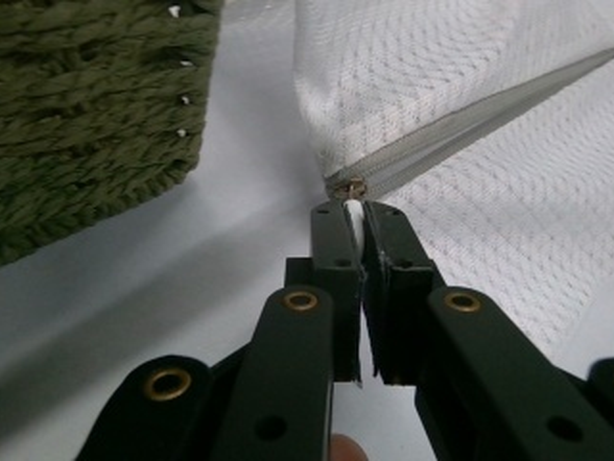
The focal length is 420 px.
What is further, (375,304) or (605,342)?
(605,342)

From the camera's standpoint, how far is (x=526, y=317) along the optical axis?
0.437 ft

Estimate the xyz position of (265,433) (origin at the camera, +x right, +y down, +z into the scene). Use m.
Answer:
(-0.005, 0.024, 0.049)

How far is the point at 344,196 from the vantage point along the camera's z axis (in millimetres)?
129

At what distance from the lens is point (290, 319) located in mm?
68

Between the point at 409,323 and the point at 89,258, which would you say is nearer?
the point at 409,323

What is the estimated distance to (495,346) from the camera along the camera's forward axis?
0.060 metres

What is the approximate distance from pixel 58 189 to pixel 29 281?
0.026 meters

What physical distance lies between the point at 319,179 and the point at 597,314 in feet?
0.393

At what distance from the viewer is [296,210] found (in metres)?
0.136

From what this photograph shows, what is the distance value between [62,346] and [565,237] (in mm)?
172

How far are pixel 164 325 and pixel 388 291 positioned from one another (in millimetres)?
60

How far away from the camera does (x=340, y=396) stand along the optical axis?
0.367ft

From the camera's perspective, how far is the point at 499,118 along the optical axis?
17.7 cm

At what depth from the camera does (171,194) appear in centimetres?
12.5

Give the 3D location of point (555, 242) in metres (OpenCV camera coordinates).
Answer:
(0.095, 0.005, 0.157)

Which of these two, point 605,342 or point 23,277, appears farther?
point 605,342
